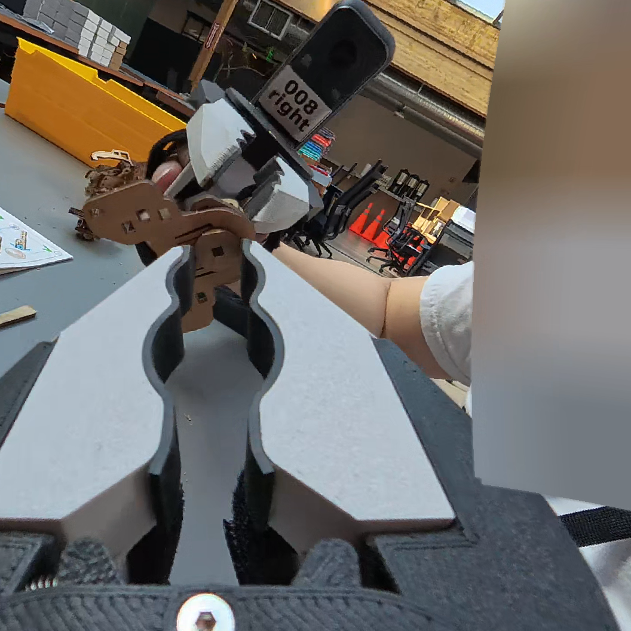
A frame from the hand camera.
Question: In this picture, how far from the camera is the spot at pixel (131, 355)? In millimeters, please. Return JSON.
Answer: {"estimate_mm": 87}

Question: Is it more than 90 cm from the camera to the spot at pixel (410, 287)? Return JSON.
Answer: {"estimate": false}

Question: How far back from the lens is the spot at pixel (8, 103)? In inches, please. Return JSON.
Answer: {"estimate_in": 23.3}

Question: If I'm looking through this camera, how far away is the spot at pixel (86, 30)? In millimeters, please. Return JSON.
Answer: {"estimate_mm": 2787}

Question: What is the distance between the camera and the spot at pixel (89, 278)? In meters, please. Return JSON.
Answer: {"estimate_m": 0.349}

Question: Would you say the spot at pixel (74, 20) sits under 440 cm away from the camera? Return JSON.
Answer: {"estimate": true}

